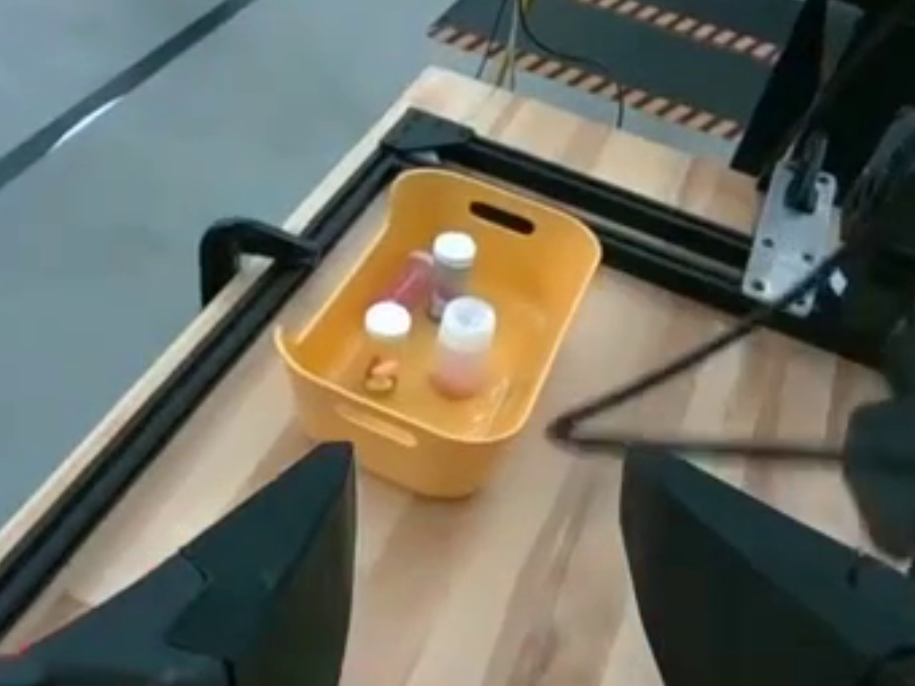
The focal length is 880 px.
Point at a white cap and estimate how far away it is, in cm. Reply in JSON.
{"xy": [456, 251], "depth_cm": 55.6}
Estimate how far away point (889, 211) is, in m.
0.535
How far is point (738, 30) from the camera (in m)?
2.607
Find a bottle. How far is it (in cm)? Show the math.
Location: (469, 318)
Edges: (453, 397), (473, 297)
Span in the image = √((473 - 453)² + (397 - 297)²) = 102 px
True span ≈ 6.4 cm
Depth = focal length · true span / span in the image = 880 · 6.4 / 102 = 55.2 cm
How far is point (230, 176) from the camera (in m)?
1.951
